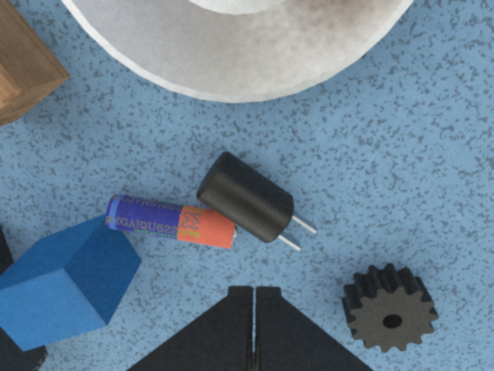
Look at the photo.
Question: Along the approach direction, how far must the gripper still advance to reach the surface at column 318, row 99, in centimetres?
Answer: 6.1

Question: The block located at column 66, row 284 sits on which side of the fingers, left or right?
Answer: left

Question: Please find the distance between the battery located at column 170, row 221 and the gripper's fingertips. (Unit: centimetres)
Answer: 6.5

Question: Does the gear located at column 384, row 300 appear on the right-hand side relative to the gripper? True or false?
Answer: True.

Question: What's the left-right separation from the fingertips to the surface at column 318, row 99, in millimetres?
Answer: 28 right

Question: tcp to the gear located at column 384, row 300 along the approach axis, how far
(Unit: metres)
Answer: 0.042

